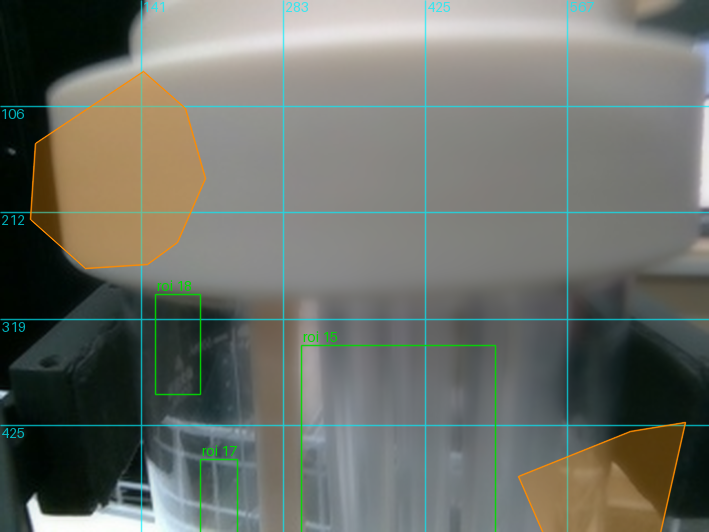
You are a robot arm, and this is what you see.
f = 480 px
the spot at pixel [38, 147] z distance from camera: 43.1 inches
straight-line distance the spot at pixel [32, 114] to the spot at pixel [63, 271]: 15.1 inches
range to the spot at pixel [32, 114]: 42.5 inches
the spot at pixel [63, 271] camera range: 45.2 inches
